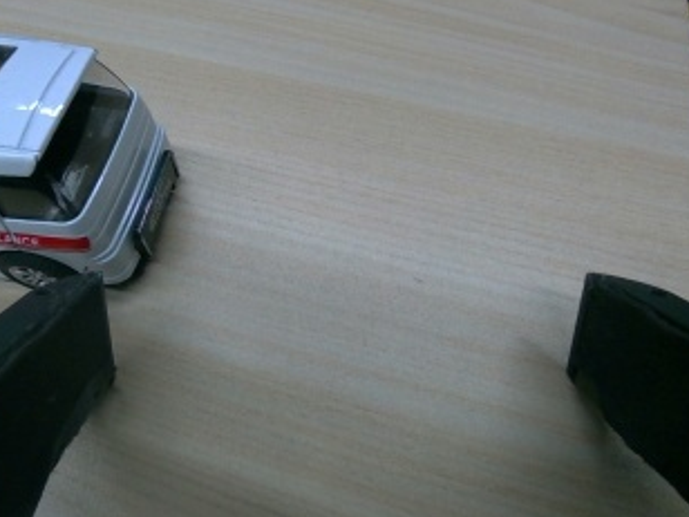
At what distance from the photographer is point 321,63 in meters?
0.14

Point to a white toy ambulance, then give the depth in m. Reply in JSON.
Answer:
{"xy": [1, 157], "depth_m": 0.070}

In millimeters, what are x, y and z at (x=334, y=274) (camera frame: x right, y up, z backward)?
(-2, -3, -108)

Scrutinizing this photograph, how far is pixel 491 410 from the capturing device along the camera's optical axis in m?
0.10

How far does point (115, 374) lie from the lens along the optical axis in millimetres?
94

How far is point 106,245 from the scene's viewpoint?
0.291ft

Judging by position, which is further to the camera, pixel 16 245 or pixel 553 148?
pixel 553 148

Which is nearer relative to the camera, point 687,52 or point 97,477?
point 97,477

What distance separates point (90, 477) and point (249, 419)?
1.20 inches

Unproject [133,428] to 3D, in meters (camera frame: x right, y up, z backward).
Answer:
(-0.040, -0.033, -0.089)

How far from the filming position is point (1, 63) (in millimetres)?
78

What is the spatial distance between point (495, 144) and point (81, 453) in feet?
0.39

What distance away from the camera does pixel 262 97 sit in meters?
0.13

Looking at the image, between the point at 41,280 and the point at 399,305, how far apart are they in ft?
0.24

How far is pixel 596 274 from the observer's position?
85 millimetres

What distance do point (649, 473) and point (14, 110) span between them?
5.03 inches

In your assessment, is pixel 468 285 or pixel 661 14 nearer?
pixel 468 285

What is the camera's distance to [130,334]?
0.10 meters
